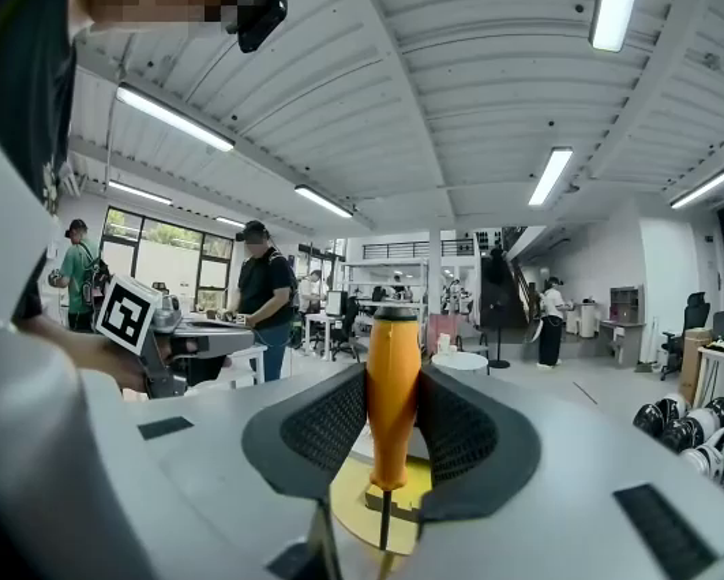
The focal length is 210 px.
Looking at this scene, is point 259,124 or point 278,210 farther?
point 278,210

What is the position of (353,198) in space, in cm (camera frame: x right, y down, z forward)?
(-18.0, -167.8, 360.8)

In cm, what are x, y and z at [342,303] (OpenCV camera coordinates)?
(-34.9, 24.9, 379.4)

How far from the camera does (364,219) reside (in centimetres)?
451.4

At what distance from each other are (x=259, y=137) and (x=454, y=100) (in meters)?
2.179

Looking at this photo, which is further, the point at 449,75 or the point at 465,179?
the point at 465,179

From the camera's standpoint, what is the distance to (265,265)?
180.1cm

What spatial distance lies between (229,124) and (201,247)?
4.898 metres

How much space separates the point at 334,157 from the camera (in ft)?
7.872

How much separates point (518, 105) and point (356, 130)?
1648 mm

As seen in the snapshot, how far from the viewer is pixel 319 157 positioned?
2410mm

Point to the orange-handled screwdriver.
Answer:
[393, 386]

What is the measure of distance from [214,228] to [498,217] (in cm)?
751.0

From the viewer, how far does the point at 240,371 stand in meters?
1.603

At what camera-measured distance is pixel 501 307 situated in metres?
3.107

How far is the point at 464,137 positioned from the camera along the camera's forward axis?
1.689m

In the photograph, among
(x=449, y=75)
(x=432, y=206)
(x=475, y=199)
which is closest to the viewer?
(x=449, y=75)

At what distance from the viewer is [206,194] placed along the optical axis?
135.15 inches
